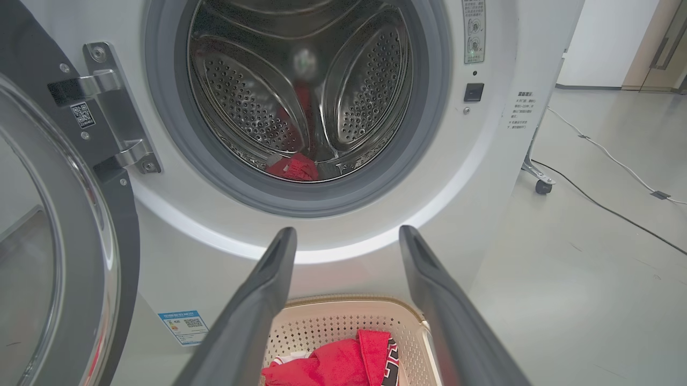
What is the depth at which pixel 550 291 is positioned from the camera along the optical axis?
0.662 metres

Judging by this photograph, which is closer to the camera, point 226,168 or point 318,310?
point 226,168

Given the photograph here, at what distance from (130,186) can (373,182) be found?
25.9cm

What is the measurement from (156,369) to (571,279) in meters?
0.979

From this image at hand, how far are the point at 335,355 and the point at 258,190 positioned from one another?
0.278 metres

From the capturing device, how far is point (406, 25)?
10.75 inches

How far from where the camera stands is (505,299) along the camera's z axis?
0.622 meters

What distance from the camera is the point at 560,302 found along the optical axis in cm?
63.9

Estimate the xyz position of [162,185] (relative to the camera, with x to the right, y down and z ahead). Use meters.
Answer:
(-0.205, -0.022, 0.290)

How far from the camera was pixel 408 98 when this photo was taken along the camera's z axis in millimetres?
316

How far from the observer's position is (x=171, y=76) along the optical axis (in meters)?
0.237

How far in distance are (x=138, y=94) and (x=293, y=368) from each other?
1.268ft

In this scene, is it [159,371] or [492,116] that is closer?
[492,116]

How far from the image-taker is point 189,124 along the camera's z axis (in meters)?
0.267

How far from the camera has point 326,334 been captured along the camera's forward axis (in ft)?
1.496

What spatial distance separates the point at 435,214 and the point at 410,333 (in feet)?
0.592

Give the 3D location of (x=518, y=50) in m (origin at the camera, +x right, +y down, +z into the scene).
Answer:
(0.170, -0.152, 0.251)

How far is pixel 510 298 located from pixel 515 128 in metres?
0.501

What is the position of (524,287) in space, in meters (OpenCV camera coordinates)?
(0.458, 0.212, 0.660)

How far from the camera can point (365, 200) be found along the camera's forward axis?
13.68 inches
